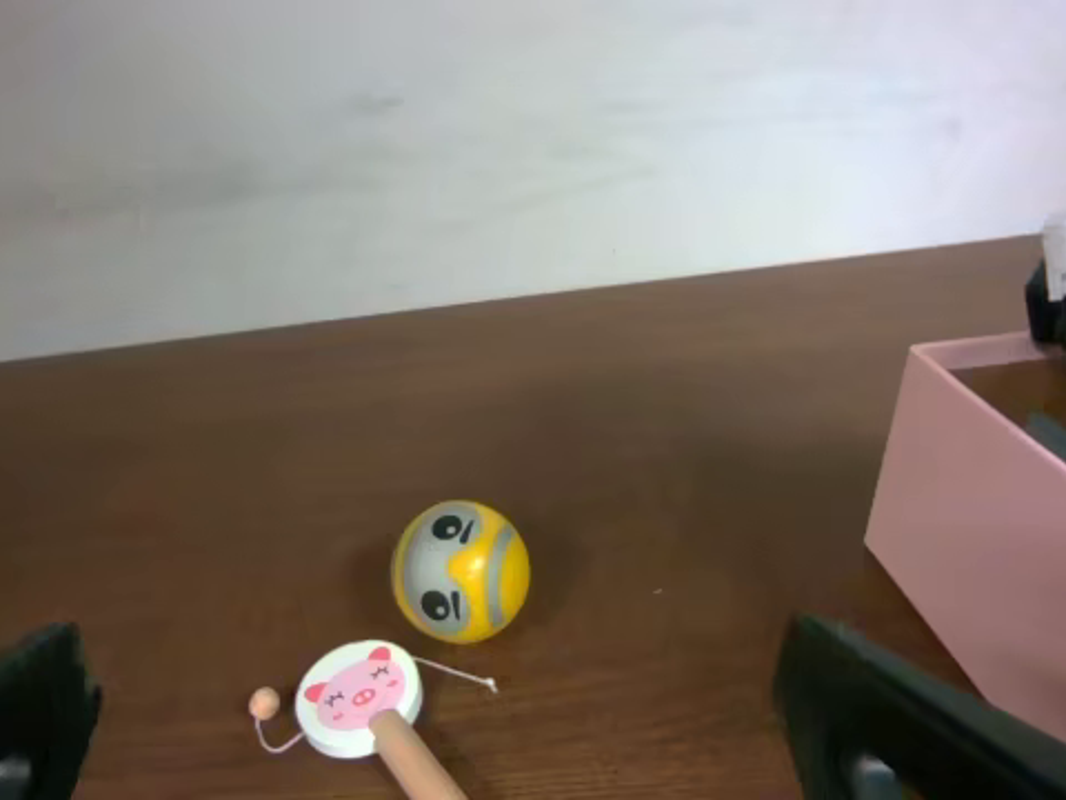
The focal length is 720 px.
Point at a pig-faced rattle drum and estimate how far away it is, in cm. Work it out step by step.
Pixel: (358, 692)
Edges: (353, 757), (390, 643)
Apparent size = sqrt((390 - 353)**2 + (757 - 643)**2) = 120 px
Real size ~ 4.7 cm
Distance from the camera = focal length * real size / apparent size = 720 * 4.7 / 120 = 28.2 cm
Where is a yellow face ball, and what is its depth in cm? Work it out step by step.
Pixel: (463, 554)
Edges: (410, 622), (509, 523)
Apparent size = sqrt((509 - 410)**2 + (622 - 523)**2) = 140 px
Real size ~ 5.6 cm
Distance from the camera = focal length * real size / apparent size = 720 * 5.6 / 140 = 28.8 cm
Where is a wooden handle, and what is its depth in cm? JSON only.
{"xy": [411, 763], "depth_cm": 25.2}
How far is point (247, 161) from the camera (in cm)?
57.7
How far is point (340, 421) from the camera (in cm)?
48.8
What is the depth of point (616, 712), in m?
0.274
